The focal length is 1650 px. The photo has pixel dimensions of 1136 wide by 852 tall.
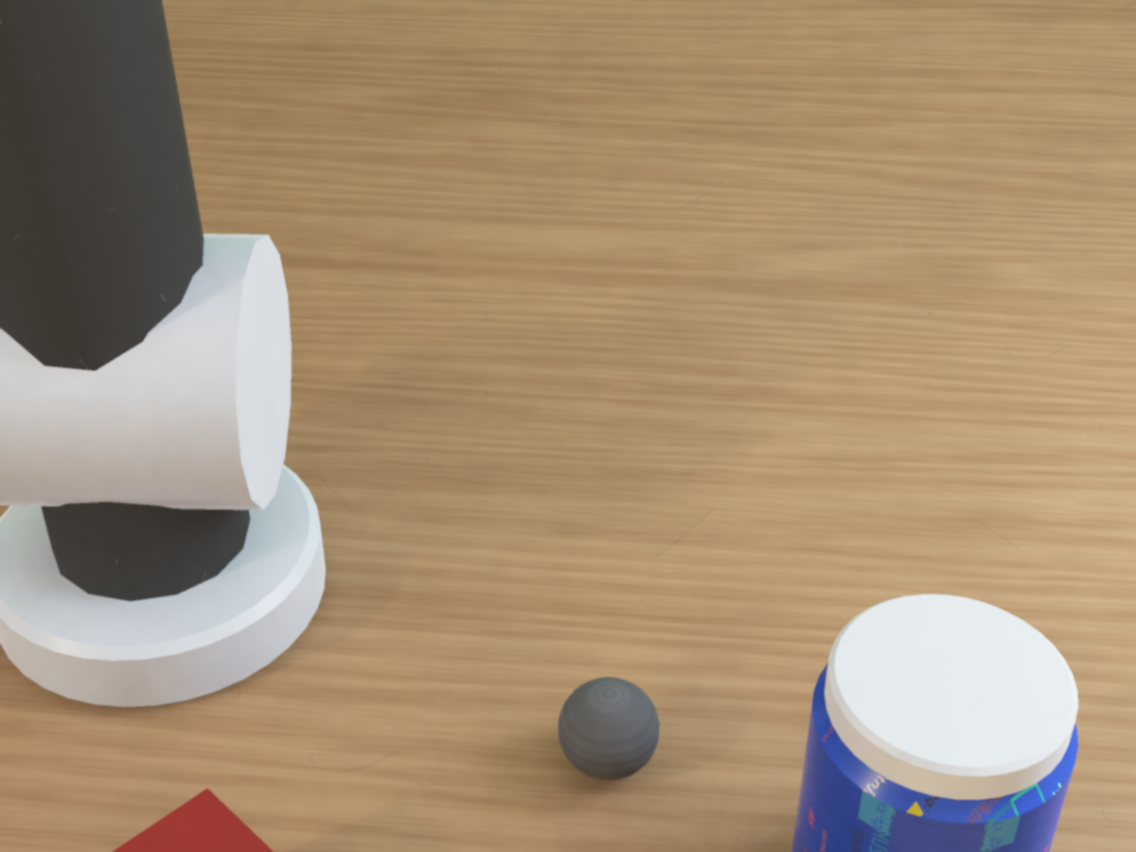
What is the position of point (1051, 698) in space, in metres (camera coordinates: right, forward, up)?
(0.154, 0.523, -0.087)

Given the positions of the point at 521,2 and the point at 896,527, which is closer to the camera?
the point at 896,527

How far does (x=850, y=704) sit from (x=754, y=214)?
0.517 metres

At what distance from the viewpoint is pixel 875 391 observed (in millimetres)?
850

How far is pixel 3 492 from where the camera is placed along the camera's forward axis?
2.073 ft

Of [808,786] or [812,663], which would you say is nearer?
[808,786]

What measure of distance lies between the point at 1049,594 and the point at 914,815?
9.79 inches

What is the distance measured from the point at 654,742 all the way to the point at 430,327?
13.10 inches

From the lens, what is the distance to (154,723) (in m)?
0.670

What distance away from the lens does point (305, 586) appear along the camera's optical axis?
699mm

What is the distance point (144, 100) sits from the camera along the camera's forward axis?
553 millimetres

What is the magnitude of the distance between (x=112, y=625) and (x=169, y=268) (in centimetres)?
16.0

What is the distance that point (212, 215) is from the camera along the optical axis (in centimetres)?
98.7

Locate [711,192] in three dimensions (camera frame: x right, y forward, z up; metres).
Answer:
(0.088, 1.010, 0.143)

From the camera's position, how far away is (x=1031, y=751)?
506mm

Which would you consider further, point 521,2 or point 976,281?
point 521,2

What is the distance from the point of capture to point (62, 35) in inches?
20.43
